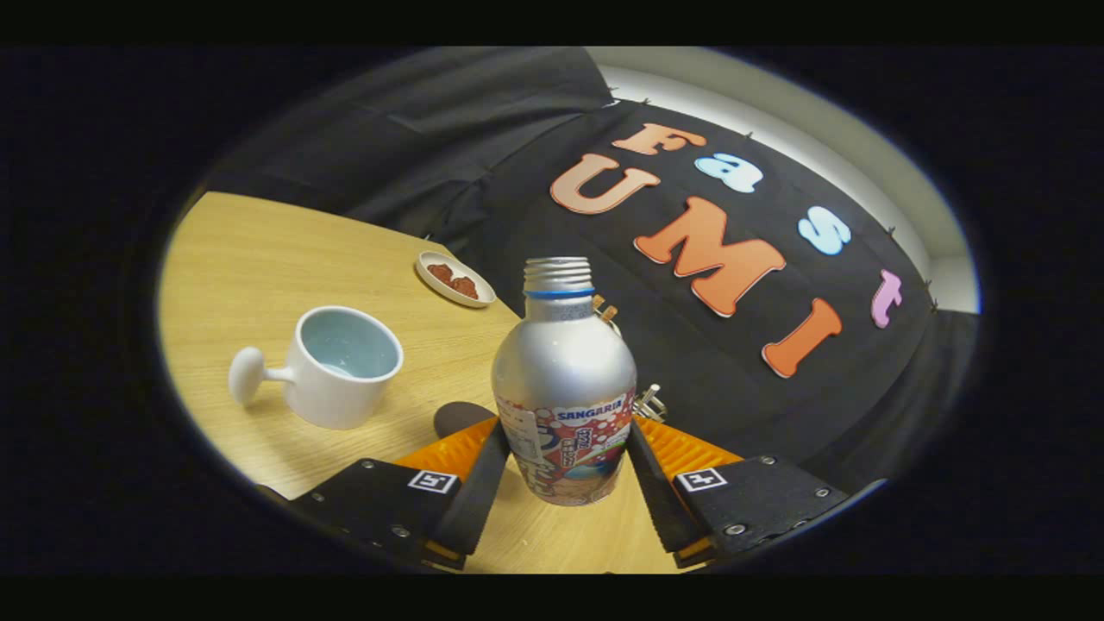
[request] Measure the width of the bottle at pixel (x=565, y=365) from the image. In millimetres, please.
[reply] 59 millimetres
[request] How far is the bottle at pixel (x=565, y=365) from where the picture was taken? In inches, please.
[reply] 4.0 inches
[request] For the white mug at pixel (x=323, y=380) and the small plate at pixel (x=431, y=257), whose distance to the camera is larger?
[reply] the small plate
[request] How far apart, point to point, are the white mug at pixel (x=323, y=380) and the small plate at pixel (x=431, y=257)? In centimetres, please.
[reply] 55.2 centimetres
